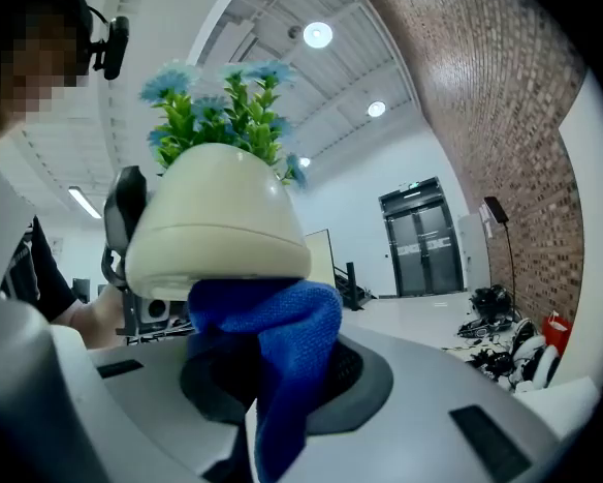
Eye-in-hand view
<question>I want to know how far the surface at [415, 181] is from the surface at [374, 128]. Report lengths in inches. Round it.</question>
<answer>~99in</answer>
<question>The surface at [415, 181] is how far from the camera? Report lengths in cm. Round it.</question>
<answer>~406cm</answer>
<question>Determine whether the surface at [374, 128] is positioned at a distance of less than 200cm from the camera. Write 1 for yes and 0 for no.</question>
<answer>0</answer>
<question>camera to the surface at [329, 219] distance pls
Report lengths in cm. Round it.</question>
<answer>~611cm</answer>
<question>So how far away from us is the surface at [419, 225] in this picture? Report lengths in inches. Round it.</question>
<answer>~161in</answer>
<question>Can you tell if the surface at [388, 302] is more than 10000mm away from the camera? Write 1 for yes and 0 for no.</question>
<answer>0</answer>
